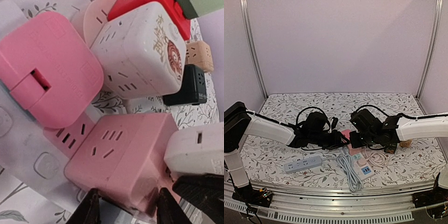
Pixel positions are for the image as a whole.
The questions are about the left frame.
### I need the distance from the fingertips to the black adapter at 188,86.
Approx. 7.9 in

### Relative to where the hand is now, is the white plug at 221,148 left or right?
Right

### Looking down the gripper's axis, how far ahead of the tips is the pink cube socket at 124,159?
Approx. 0.4 in

### Is the pink cube socket at 124,159 on the gripper's line, within 2 in? (Y/N)
Y

### What vertical jog, in the end effector's frame, puts the fingertips in line with the white plug at 221,148?
Up by 1.6 in

